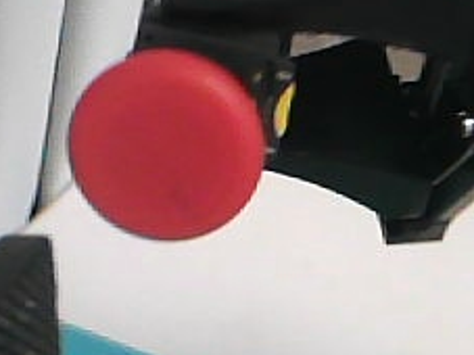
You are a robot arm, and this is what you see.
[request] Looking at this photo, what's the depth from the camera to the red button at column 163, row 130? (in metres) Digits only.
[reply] 0.195
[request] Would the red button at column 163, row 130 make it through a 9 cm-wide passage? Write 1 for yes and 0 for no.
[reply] 1
